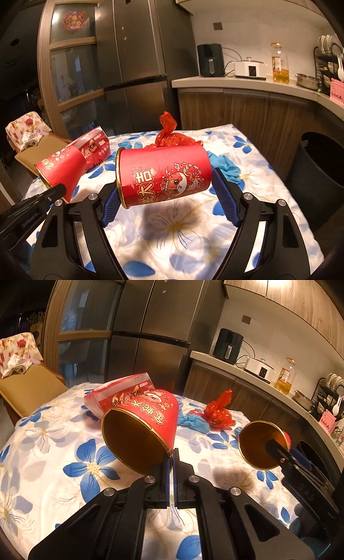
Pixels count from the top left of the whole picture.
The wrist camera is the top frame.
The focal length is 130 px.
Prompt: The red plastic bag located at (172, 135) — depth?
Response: 30.5 cm

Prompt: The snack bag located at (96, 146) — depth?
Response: 31.7 cm

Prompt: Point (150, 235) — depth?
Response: 15.0 cm

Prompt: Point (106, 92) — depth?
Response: 111.5 cm

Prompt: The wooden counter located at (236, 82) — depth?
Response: 62.5 cm

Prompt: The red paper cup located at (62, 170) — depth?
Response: 14.0 cm

